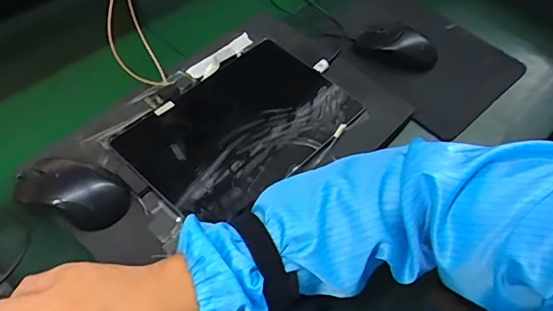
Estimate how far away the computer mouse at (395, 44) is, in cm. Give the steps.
Edges: (357, 34), (437, 59)
Real size ~ 11.9 cm
Size in pixels = sqrt((437 - 357)**2 + (59 - 34)**2) = 84 px
Focal length ~ 480 px
Depth = focal length * real size / size in pixels = 480 * 11.9 / 84 = 68.0 cm
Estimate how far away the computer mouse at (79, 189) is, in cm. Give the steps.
Edges: (19, 174), (127, 212)
Real size ~ 11.3 cm
Size in pixels = sqrt((127 - 19)**2 + (212 - 174)**2) = 114 px
Depth = focal length * real size / size in pixels = 480 * 11.3 / 114 = 47.6 cm
